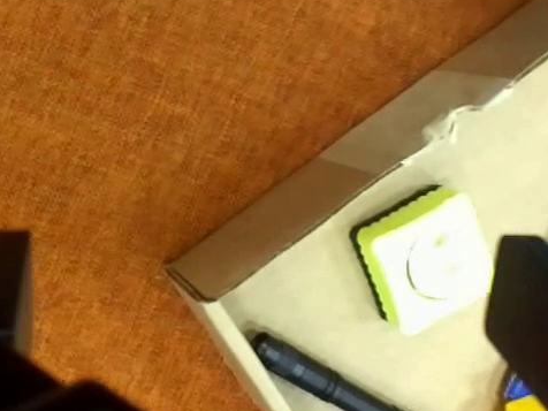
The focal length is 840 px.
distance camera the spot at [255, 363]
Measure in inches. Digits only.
13

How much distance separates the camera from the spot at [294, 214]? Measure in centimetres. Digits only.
36

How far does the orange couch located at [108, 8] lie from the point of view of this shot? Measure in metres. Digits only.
0.35

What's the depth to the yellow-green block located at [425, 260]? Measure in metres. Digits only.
0.40

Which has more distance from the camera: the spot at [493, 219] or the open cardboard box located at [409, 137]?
spot at [493, 219]

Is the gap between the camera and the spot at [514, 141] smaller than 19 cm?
no

